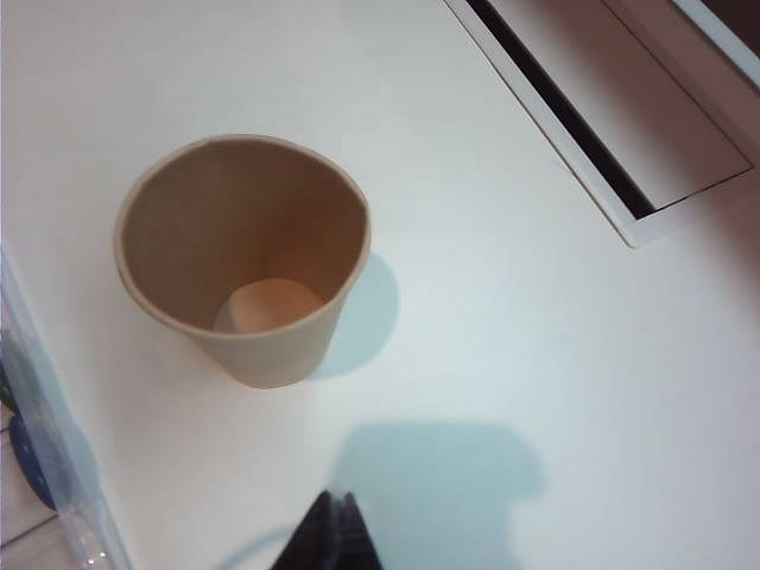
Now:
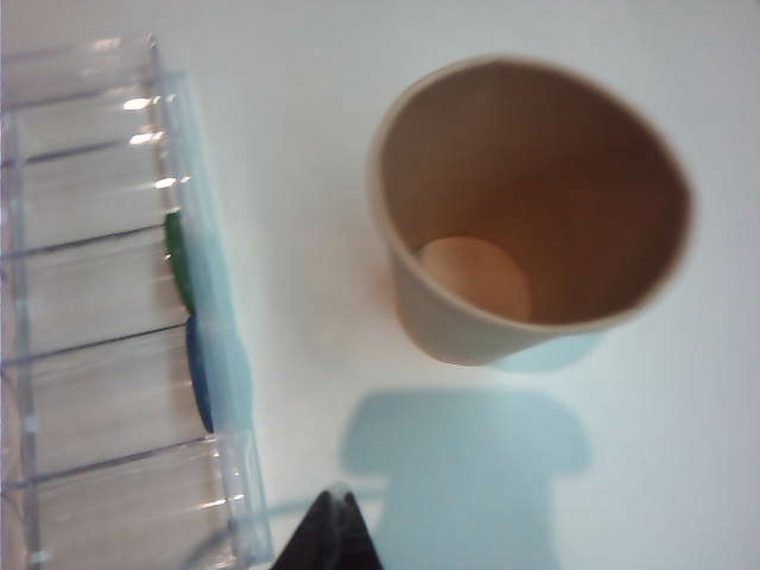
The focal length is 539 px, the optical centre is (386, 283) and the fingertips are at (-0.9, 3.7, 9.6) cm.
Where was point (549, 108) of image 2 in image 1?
[268, 166]
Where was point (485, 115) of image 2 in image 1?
[222, 183]
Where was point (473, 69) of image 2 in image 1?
[193, 152]
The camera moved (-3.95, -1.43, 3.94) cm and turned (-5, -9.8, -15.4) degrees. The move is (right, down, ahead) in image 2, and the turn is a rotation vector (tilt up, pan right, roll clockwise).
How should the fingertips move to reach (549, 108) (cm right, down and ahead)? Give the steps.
Same point in image 1: (268, 166)
Lens distortion: small
Corrected for the turn = (268, 166) rotated by (5, 9.8, 15.4) degrees = (401, 103)
Parallax in x = 401 − 549 = -148 px
Pixels from centre = 401 − 386 = 15 px
Depth = (focal length × move right − pixels from centre × move ahead) ÷ parallax = (539 × (-3.95) − 15 × 3.94) ÷ (-148) = (-2129.05 − 59.1) ÷ (-148) = -2188.15 ÷ (-148) = 14.8 cm
Right of the camera = (x − centre x) × depth ÷ focal length = (549 − 386) × 14.8 ÷ 539 = 4.5 cm
Down from the camera = (y − centre y) × depth ÷ focal length = (108 − 283) × 14.8 ÷ 539 = -4.8 cm
From the fingertips = (right, down, depth) − fingertips = (4.5, -4.8, 14.8) − (-0.9, 3.7, 9.6) = (5.4, -8.5, 5.2) cm
Between the fingers? no
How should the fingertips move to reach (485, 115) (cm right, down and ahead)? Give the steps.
Same point in image 1: (222, 183)
Lens distortion: small
Corrected for the turn = (222, 183) rotated by (5, 9.8, 15.4) degrees = (353, 110)
Parallax in x = 353 − 485 = -132 px
Pixels from centre = 353 − 386 = -33 px
Depth = (focal length × move right − pixels from centre × move ahead) ÷ parallax = (539 × (-3.95) − (-33) × 3.94) ÷ (-132) = (-2129.05 − (-130.02)) ÷ (-132) = -1999.03 ÷ (-132) = 15.1 cm
Right of the camera = (x − centre x) × depth ÷ focal length = (485 − 386) × 15.1 ÷ 539 = 2.8 cm
Down from the camera = (y − centre y) × depth ÷ focal length = (115 − 283) × 15.1 ÷ 539 = -4.7 cm
From the fingertips = (right, down, depth) − fingertips = (2.8, -4.7, 15.1) − (-0.9, 3.7, 9.6) = (3.7, -8.4, 5.5) cm
Between the fingers? no
